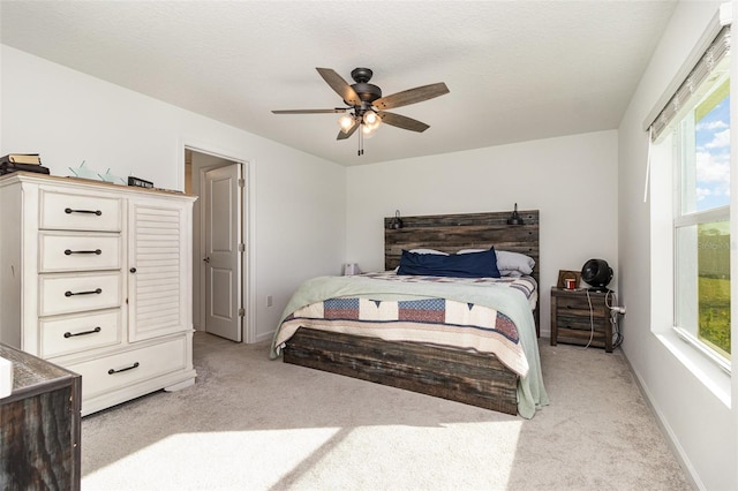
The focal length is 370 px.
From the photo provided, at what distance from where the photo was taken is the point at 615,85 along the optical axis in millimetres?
2852

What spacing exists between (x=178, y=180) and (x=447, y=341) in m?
2.67

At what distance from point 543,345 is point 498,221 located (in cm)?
150

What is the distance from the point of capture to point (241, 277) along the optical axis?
407cm

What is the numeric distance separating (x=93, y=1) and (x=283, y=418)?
253 centimetres

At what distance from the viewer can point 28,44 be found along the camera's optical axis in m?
2.30

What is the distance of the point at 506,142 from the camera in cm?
440

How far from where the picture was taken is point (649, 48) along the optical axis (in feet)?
7.56

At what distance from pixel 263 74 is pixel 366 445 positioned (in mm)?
2533

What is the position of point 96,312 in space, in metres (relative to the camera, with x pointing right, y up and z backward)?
(-1.70, -0.42, -2.28)

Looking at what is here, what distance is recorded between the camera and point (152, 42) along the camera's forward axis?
2.27 m

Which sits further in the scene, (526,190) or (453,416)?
(526,190)

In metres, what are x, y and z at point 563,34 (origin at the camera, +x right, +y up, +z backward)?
(1.15, 1.25, -2.17)

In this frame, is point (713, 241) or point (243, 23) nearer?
point (713, 241)

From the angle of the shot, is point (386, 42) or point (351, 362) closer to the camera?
point (386, 42)

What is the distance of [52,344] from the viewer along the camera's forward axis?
6.86 feet

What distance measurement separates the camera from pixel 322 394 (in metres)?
2.60

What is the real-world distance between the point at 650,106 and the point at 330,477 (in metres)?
2.95

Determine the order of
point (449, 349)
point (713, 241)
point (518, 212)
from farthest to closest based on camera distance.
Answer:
1. point (518, 212)
2. point (449, 349)
3. point (713, 241)

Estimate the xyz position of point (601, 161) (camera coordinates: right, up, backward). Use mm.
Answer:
(2552, 918, -4020)

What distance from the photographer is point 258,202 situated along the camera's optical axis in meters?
4.13

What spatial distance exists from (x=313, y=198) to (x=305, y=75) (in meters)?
2.40

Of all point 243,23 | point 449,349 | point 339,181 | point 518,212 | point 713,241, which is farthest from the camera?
point 339,181
